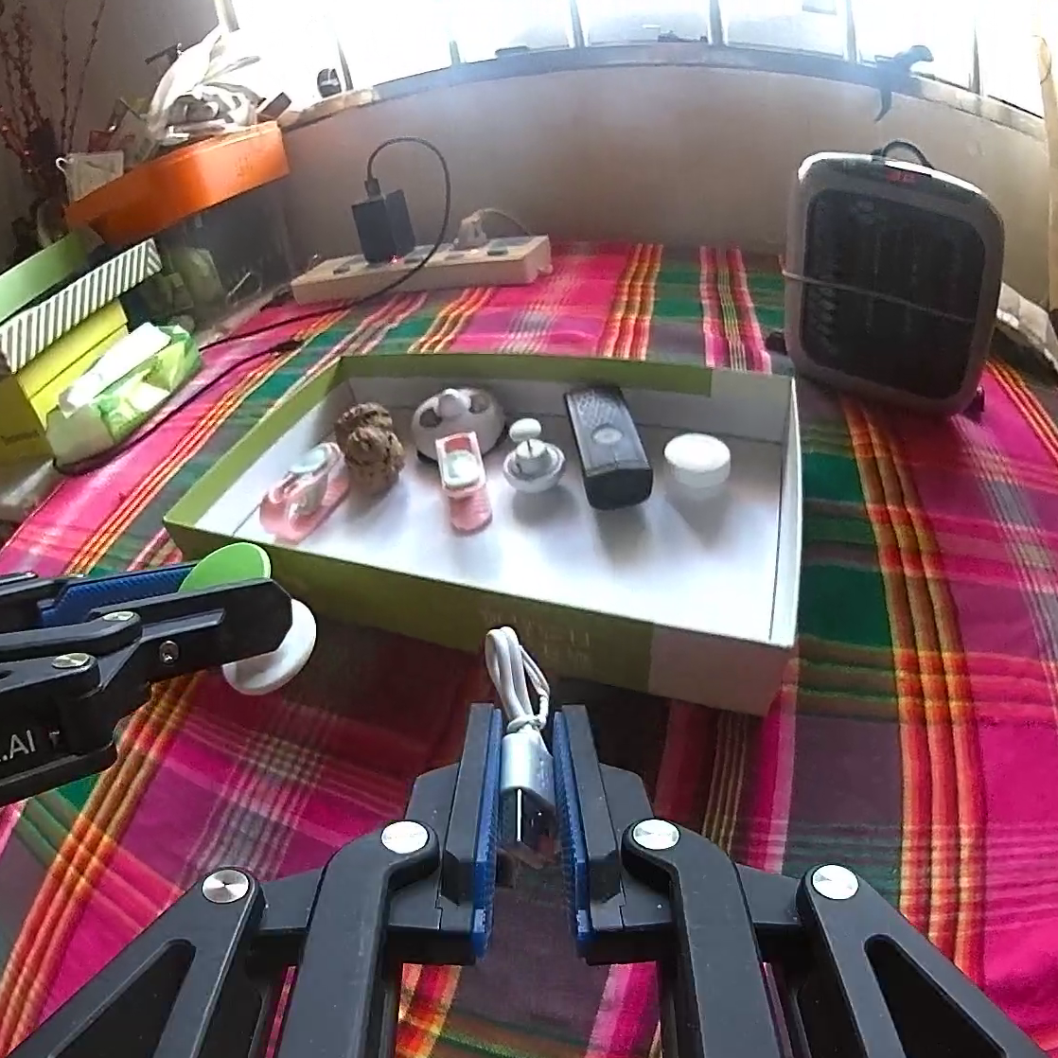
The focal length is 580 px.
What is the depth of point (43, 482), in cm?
36.3
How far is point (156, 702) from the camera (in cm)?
19.5
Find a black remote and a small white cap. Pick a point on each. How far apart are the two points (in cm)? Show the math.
Black remote: at (616, 468), depth ≈ 21.6 cm
Small white cap: at (695, 455), depth ≈ 21.9 cm
Offset across the image ≈ 3.3 cm
Depth offset = 21.9 - 21.6 = 0.3 cm
Total distance = sqrt(offset across the image^2 + depth offset^2) = sqrt(3.3^2 + 0.3^2) = 3.3 cm
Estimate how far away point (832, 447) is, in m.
0.245
